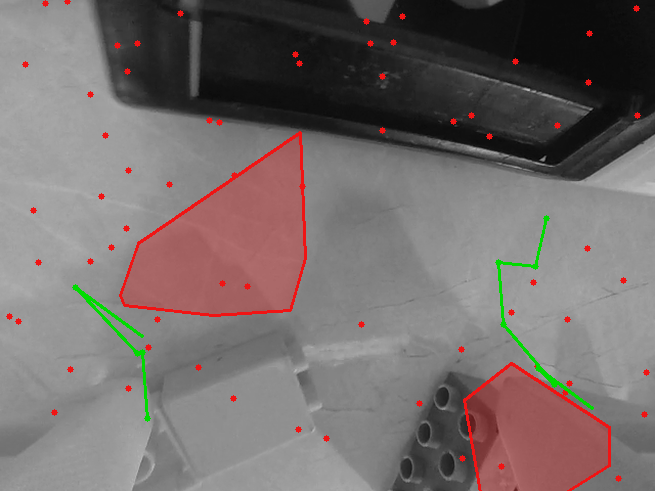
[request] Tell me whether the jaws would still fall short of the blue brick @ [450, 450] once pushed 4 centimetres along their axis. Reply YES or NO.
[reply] NO.
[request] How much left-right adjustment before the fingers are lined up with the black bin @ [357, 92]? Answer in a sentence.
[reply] To be in line with the black bin @ [357, 92], the fingertips should slide 0.7 centimetres right.
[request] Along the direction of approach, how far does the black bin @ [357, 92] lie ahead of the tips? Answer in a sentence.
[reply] The gripper's remaining advance to be level with the black bin @ [357, 92] is 1.8 centimetres.
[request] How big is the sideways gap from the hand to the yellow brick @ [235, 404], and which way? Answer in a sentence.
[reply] Relative to the jaws, the side-to-side position of the yellow brick @ [235, 404] is 2.6 centimetres left.
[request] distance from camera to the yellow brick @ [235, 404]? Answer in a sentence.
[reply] The distance between the camera and the yellow brick @ [235, 404] comes out to 11.8 centimetres.
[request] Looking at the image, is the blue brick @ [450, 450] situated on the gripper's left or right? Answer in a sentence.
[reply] The blue brick @ [450, 450] is positioned to the gripper's right.
